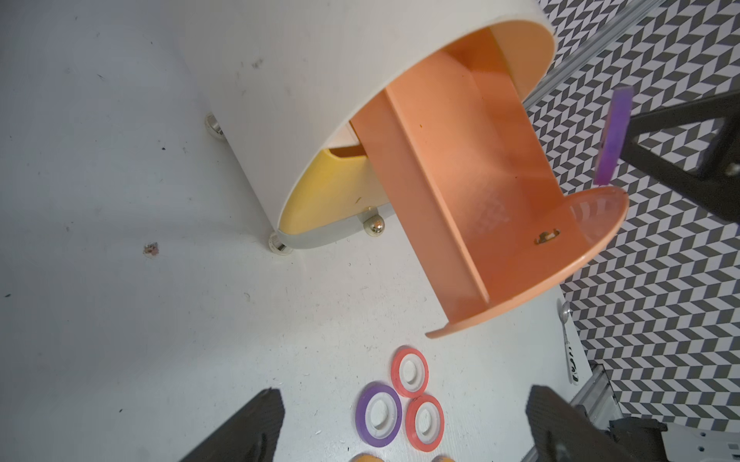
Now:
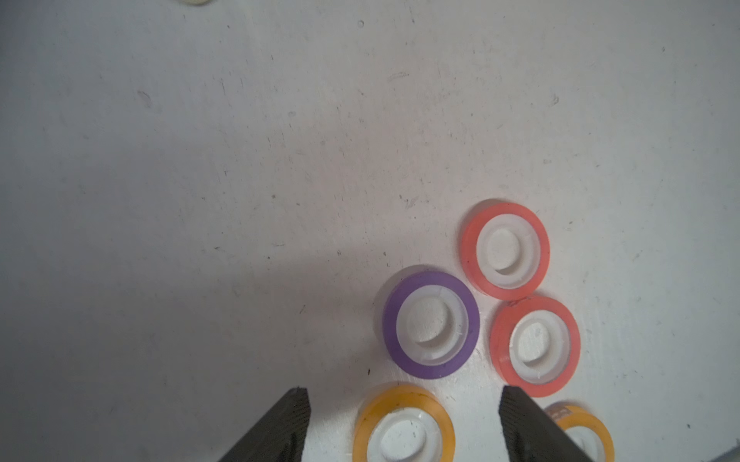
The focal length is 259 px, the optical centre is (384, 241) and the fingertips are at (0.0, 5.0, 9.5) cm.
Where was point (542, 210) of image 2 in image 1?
[424, 350]
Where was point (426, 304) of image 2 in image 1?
[377, 404]
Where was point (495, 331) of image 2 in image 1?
[408, 416]
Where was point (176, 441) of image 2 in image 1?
out of view
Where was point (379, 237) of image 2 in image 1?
[355, 367]
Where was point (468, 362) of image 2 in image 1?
[397, 436]
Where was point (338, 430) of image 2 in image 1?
out of view
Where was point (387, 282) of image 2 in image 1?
[358, 392]
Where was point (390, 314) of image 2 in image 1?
[362, 410]
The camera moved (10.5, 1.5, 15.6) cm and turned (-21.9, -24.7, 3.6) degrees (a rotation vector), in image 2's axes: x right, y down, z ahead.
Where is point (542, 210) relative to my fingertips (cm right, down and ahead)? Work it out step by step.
Match in image 1: (424, 350)
Lens distortion: small, but non-square pixels can throw off triangulation
Depth ≈ 16.0 cm
Right of the camera = (x − centre x) × depth / focal length = (542 − 384) × 16.0 / 259 = 9.8 cm
Down from the camera = (y − centre y) × depth / focal length = (210 − 241) × 16.0 / 259 = -1.9 cm
From the fingertips = (right, down, depth) − fingertips = (9.8, -1.9, 16.0) − (0.0, 5.0, 9.5) = (9.8, -6.9, 6.5) cm
If I closed now, would that point be between the fingertips? no
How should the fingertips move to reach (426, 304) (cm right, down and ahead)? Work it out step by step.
Match in image 1: (377, 404)
Lens distortion: small
With the camera's turn undone = (377, 404) rotated by (21.9, 24.7, -3.6) degrees = (495, 292)
Parallax in x = 495 − 426 = 69 px
Pixels from centre = 495 − 384 = 111 px
Depth = (focal length × move right − pixels from centre × move ahead) / parallax = (259 × 10.5 − 111 × 15.6) / 69 = (2719.5 − 1731.6) / 69 = 987.9 / 69 = 14.3 cm
Right of the camera ≈ 2.3 cm
Down from the camera ≈ 3.2 cm
From the fingertips = (right, down, depth) − fingertips = (2.3, 3.2, 14.3) − (0.0, 5.0, 9.5) = (2.3, -1.8, 4.8) cm
If I closed now, would that point be between the fingertips? no
